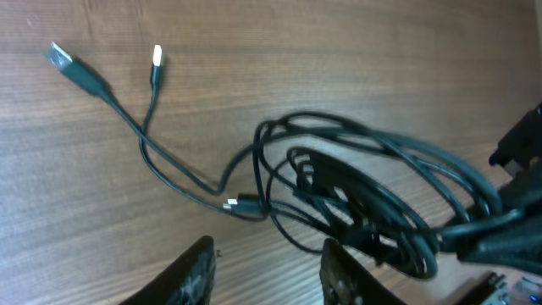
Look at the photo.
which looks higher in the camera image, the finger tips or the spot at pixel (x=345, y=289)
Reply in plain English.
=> The finger tips are higher in the camera image.
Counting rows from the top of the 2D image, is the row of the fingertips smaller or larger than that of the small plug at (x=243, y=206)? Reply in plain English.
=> The row number is larger for the fingertips.
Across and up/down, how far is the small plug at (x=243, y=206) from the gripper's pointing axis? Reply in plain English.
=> The sideways and vertical offset from the gripper's axis to the small plug at (x=243, y=206) is 2.7cm left and 8.9cm down.
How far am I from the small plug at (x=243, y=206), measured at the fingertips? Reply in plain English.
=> The gap between the jaw tips and the small plug at (x=243, y=206) is about 17.1cm.
